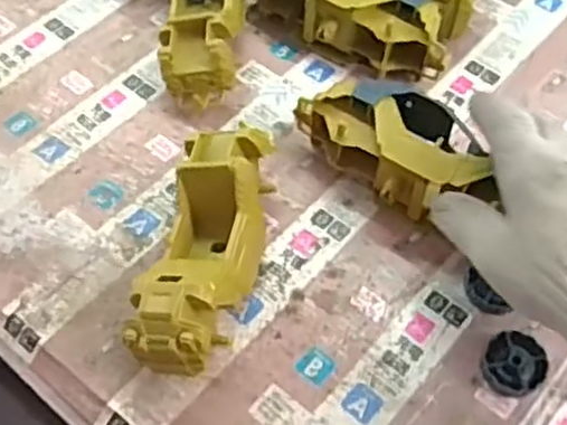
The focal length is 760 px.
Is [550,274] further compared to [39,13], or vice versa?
[39,13]

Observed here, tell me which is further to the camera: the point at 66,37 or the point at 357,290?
the point at 66,37

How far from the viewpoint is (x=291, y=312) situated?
1.591 ft

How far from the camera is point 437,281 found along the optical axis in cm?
49.8

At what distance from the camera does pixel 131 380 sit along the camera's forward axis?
0.462 meters

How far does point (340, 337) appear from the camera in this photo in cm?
47.6

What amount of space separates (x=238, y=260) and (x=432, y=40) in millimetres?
225

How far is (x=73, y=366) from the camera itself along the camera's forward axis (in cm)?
46.7

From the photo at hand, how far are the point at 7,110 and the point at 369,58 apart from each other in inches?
10.96

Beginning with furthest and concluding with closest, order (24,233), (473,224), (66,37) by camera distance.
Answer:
(66,37)
(24,233)
(473,224)

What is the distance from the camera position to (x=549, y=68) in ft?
1.972

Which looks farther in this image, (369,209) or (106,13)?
(106,13)

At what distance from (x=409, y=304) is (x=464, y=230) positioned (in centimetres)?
7.9

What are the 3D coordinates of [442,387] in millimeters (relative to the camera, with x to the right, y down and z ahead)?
(96, 106, 460)

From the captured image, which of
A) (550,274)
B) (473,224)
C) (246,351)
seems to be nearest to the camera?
(550,274)

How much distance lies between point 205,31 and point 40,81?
13.9 centimetres

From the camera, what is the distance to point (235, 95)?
1.918 feet

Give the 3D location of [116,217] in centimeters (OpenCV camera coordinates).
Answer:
(-11.5, 0.3, 52.5)

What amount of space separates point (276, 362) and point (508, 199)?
169 mm

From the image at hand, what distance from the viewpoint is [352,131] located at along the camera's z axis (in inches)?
19.80

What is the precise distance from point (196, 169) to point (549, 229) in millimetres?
212

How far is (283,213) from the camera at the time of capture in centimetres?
52.8

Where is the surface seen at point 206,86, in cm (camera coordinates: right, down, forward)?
(-5.6, -9.2, 55.8)
